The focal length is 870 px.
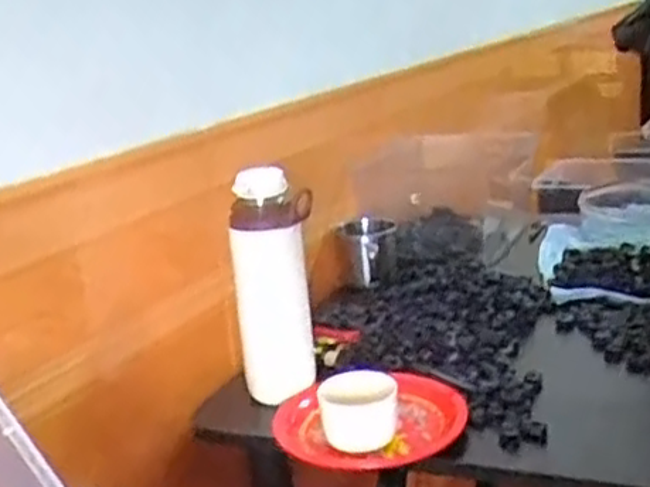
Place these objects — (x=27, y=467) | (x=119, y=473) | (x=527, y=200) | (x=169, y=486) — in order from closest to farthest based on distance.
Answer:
1. (x=27, y=467)
2. (x=169, y=486)
3. (x=119, y=473)
4. (x=527, y=200)

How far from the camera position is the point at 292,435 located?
0.75m

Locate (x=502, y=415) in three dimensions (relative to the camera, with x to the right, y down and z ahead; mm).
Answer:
(158, 154, 778)

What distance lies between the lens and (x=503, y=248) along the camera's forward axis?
1.18m

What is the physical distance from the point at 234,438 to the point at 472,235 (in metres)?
0.56

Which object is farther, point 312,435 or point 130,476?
point 130,476

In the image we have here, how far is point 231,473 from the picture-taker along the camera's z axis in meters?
0.82

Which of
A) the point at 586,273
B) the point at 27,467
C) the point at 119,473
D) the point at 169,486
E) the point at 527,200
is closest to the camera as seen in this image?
the point at 27,467

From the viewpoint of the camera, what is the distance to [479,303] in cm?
93.6

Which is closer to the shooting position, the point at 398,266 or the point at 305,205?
the point at 305,205

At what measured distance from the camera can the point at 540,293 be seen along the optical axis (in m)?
1.03

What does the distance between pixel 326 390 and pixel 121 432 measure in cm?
30.4

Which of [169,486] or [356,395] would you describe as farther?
[169,486]

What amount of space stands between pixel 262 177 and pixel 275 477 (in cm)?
28.1

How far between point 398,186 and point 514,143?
599 millimetres

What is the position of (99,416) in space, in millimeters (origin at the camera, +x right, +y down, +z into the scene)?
(-241, 186, 940)

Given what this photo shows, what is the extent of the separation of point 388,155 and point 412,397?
0.59 m

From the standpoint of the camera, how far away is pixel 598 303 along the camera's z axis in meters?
1.00

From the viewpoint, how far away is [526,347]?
896 mm

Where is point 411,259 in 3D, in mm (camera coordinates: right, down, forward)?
(118, 22, 1187)

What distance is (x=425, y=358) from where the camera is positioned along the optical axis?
871 mm

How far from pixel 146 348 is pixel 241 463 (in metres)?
0.18

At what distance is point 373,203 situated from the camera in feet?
4.76
